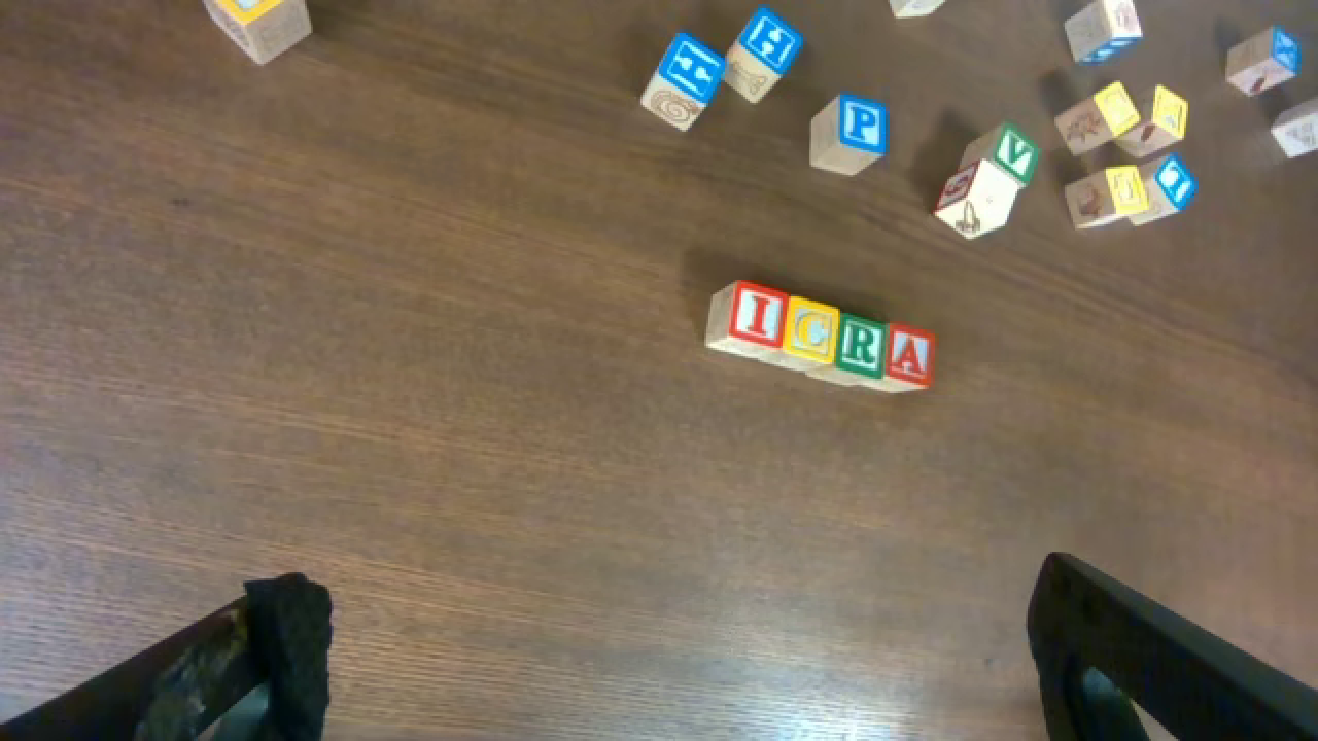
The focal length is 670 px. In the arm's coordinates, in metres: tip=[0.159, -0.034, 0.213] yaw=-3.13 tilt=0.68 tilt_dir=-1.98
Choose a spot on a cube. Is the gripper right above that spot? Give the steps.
Cube: at (684, 83)
Going straight down, the gripper lands at: (499, 515)
Offset right in the picture ≈ 0.077 m
Offset up in the picture ≈ 0.213 m
Picture right, in the arm's axes = (cos(yaw), sin(yaw)) = (cos(-3.13), sin(-3.13)) = (-1.000, -0.012)
Picture up, in the arm's axes = (-sin(yaw), cos(yaw)) = (0.012, -1.000)
Move = offset right * picture right + offset up * picture up = 0.077 * (-1.000, -0.012) + 0.213 * (0.012, -1.000) = (-0.074, -0.214) m
Target = tip + move = (0.159, -0.034) + (-0.074, -0.214) = (0.085, -0.248) m
Distance to move = sqrt((-0.074)^2 + (-0.214)^2) = 0.226 m
Lined up (within 0.02 m)? 0.226 >= 0.02, so no
